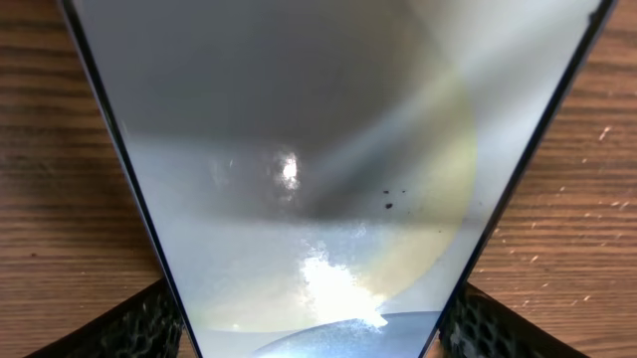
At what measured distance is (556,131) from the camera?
71mm

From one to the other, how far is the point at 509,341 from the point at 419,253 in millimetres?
26

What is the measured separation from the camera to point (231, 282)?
0.279 feet

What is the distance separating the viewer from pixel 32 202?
0.244ft

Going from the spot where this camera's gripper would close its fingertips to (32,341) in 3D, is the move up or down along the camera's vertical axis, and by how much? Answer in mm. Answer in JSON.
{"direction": "down", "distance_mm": 23}

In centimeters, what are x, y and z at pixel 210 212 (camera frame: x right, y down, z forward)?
(-2.5, 0.7, 7.3)

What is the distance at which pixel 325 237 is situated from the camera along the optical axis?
7.8 cm

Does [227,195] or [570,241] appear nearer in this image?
[227,195]

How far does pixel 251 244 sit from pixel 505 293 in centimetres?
9.1

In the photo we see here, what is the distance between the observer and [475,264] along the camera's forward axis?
0.090 m

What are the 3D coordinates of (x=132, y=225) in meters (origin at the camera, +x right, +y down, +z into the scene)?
(-0.047, 0.011, 0.081)

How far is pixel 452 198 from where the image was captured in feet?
0.247

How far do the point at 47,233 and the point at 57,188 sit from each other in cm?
1.7

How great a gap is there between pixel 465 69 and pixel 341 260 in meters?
0.051

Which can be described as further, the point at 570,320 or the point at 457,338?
the point at 570,320

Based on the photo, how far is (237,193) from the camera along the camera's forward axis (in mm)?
71

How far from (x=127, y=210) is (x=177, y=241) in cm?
1.4

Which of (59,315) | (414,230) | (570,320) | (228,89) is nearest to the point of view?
(228,89)

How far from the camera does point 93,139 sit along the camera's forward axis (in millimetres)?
65

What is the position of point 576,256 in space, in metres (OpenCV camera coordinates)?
(0.081, 0.024, 0.100)

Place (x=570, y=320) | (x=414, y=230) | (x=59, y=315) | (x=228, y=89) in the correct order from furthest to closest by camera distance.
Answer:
(x=570, y=320) → (x=59, y=315) → (x=414, y=230) → (x=228, y=89)

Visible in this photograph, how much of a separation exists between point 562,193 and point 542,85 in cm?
3.7

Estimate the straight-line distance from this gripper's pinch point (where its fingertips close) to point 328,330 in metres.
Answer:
0.012

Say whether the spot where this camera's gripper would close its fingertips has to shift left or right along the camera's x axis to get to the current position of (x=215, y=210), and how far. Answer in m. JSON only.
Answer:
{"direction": "left", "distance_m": 0.023}

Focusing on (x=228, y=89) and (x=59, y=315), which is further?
(x=59, y=315)

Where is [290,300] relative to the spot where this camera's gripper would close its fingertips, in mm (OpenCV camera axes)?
(-7, -1, -6)

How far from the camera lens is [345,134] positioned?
0.210 ft
